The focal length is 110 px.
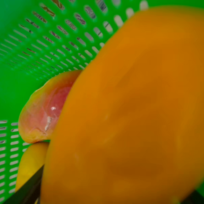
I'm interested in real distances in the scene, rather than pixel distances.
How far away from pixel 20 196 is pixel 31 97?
10.1 centimetres

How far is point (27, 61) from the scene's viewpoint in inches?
5.68

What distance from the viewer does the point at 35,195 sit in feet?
0.21

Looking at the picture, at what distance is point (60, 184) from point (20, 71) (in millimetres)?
152

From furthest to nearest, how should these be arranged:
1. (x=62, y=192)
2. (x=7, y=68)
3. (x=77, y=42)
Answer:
1. (x=7, y=68)
2. (x=77, y=42)
3. (x=62, y=192)

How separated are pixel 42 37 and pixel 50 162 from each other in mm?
102

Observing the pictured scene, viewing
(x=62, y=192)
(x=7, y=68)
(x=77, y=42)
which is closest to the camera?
(x=62, y=192)

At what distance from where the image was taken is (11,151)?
0.18 meters

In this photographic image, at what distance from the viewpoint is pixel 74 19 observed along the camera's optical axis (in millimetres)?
90

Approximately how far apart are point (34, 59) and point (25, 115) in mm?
62

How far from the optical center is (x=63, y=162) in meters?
0.07

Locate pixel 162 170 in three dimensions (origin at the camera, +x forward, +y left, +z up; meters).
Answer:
(0.061, -0.033, -0.034)

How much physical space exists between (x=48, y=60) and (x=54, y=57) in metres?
0.01

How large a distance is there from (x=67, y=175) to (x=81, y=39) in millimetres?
104

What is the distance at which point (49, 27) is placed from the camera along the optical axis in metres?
0.10

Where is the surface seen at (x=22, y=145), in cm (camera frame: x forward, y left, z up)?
(19.1, 12.4, -6.3)

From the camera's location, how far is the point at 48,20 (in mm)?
93

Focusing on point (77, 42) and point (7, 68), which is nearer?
point (77, 42)

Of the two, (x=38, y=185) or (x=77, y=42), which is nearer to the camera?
(x=38, y=185)

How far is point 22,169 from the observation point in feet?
0.44

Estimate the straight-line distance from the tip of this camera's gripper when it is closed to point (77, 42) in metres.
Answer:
0.11

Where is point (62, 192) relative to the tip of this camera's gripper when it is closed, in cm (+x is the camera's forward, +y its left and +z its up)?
(-3.4, 2.7, 0.3)

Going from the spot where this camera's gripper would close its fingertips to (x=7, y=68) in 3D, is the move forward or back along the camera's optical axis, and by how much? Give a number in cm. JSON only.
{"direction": "forward", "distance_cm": 5.4}

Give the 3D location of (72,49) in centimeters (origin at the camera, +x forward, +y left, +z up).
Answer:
(12.4, 3.1, 5.3)

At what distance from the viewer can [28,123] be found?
0.433 feet
